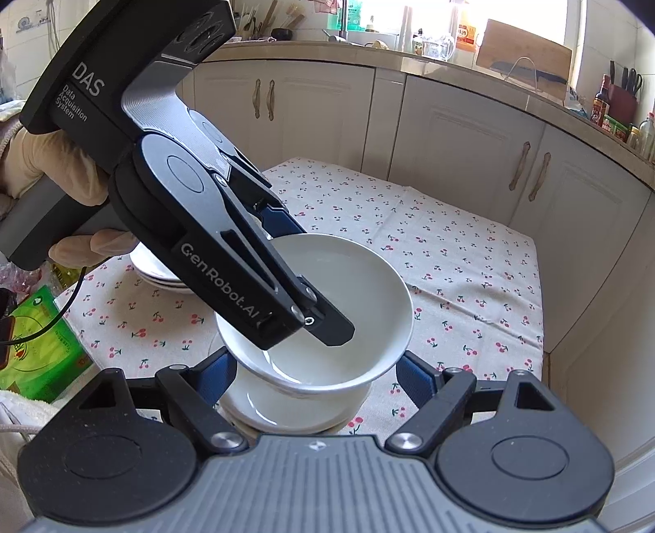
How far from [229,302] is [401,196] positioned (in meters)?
0.531

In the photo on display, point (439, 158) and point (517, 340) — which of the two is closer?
point (517, 340)

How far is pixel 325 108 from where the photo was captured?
0.801m

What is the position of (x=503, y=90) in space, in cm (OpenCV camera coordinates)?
(41.9, -43.3, 49.7)

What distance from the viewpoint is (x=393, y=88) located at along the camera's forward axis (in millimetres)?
671

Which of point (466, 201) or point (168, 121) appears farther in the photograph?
point (466, 201)

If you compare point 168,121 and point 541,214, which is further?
point 541,214

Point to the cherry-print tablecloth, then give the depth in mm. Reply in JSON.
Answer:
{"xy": [450, 262], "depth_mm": 412}

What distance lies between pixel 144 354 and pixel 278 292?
0.783 ft

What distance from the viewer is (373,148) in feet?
2.652

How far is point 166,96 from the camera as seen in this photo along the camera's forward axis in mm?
107

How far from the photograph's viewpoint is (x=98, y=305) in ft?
0.988

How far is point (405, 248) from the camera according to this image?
1.407 ft

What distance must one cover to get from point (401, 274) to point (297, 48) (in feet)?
2.419

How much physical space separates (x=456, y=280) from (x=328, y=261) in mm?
259

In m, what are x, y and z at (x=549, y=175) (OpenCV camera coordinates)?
(0.585, -0.270, 0.575)

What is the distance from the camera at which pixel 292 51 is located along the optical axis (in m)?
0.694

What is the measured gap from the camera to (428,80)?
0.610 meters
